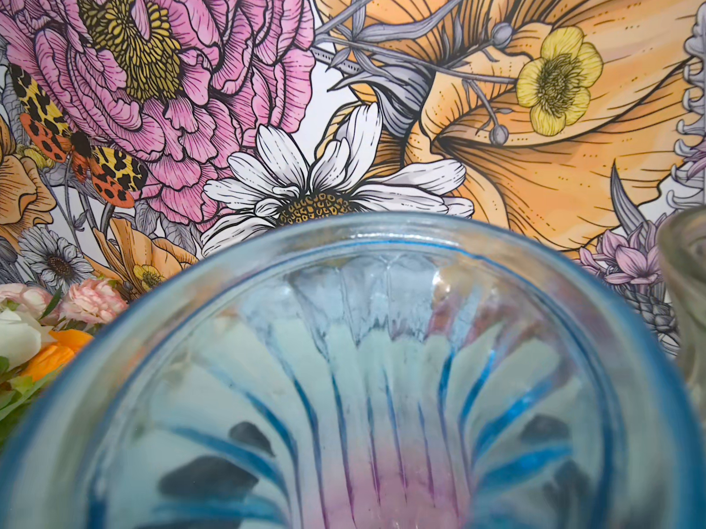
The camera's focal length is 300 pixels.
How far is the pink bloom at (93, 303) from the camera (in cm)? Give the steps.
Physical size ≈ 5.6 cm
Opposite edges: (93, 279), (93, 323)
Size in the image = 323 - 279 = 44 px
Depth = focal length * physical size / size in the image = 300 * 5.6 / 44 = 38.2 cm
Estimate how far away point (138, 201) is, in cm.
36.6
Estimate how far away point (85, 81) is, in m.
0.303
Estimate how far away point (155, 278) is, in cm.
43.1
